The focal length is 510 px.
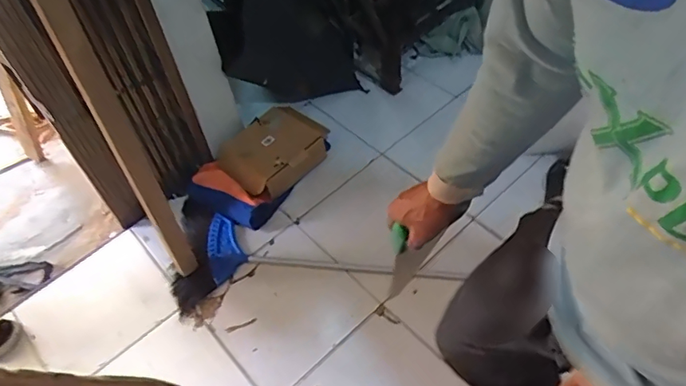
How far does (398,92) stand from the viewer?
1851 mm

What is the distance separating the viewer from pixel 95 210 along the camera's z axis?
63.43 inches

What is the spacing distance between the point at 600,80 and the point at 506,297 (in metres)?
0.427

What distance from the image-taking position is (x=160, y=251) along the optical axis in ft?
4.876

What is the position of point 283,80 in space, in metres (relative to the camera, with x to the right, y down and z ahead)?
(-0.197, -0.371, 1.672)

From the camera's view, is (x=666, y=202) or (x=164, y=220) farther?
(x=164, y=220)

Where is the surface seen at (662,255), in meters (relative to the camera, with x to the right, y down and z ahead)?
(0.183, 0.036, 0.290)

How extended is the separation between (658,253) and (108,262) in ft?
4.876

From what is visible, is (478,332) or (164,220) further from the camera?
(164,220)

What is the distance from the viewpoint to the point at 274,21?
63.81 inches

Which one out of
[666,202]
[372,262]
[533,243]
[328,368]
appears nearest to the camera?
[666,202]

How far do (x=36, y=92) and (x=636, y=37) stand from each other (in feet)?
3.933

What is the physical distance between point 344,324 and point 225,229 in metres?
0.466

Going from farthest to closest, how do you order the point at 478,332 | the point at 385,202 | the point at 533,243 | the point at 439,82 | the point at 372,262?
the point at 439,82, the point at 385,202, the point at 372,262, the point at 478,332, the point at 533,243

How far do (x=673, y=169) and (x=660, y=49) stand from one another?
0.060 meters

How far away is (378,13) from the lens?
187.9 cm

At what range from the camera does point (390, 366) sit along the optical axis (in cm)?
130.0

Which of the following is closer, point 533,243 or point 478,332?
point 533,243

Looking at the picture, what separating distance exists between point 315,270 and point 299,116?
569 millimetres

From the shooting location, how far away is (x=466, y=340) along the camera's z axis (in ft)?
2.443

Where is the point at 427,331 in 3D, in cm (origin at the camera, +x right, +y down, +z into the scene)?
(22.5, 36.6, 133.8)

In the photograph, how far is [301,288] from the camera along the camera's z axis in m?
1.432

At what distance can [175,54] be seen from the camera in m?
1.485
